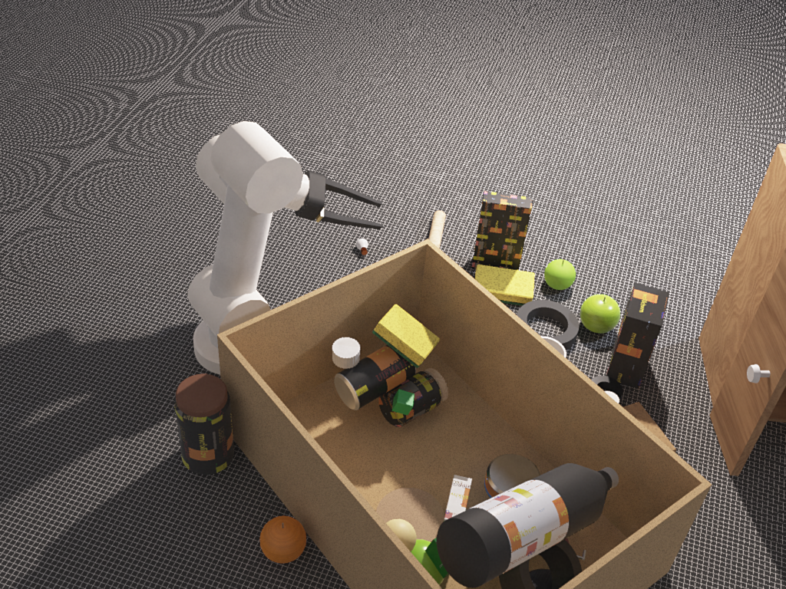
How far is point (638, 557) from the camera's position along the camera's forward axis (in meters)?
1.261

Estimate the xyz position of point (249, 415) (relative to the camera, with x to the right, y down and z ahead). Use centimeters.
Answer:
(-21.3, 18.0, 143.7)

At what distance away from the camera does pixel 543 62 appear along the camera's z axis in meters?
2.499

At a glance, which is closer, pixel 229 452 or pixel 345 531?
pixel 345 531

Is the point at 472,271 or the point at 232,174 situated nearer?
the point at 232,174

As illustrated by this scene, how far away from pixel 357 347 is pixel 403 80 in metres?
1.064

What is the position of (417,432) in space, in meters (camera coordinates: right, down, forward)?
(0.040, 0.226, 1.584)

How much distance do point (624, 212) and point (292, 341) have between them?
2.877ft

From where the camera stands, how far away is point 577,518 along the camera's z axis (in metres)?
1.261

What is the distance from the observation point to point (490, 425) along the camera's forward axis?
160.5 centimetres

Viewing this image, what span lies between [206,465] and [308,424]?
18.8 centimetres

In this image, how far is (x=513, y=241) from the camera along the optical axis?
1.830 metres

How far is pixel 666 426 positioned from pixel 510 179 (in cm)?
70.7

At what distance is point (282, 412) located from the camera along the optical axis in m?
1.319

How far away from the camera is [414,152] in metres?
2.167

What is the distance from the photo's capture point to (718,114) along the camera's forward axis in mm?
2370

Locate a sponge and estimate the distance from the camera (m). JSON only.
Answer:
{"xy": [506, 284], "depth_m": 1.828}

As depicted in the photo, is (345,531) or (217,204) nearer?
(345,531)
